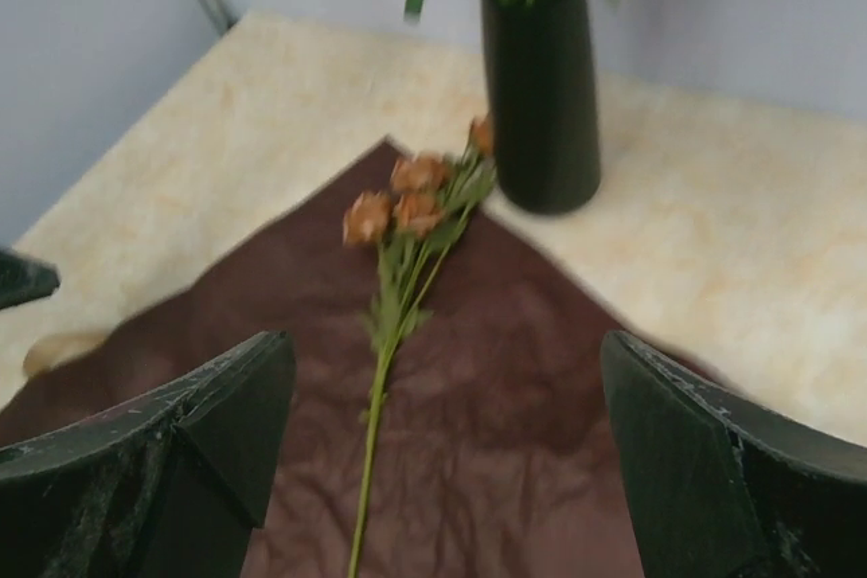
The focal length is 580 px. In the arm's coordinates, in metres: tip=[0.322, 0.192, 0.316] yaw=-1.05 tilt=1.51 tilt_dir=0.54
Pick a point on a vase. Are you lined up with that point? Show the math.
Vase: at (541, 97)
Going straight down, the gripper lands at: (538, 554)
Offset right in the image ≈ 0.037 m
Offset up in the image ≈ 0.291 m
Image right, in the arm's axes = (cos(yaw), sin(yaw)) = (cos(-1.05), sin(-1.05)) = (0.498, -0.867)
Image up, in the arm's axes = (-sin(yaw), cos(yaw)) = (0.867, 0.498)
Move = offset right · image right + offset up · image up = 0.037 · (0.498, -0.867) + 0.291 · (0.867, 0.498) = (0.271, 0.113) m
Target = tip + move = (0.322, 0.192) + (0.271, 0.113) = (0.593, 0.305) m
Length of the move = √(0.271² + 0.113²) = 0.294 m
Lined up (within 0.02 m)? 0.294 ≥ 0.02, so no
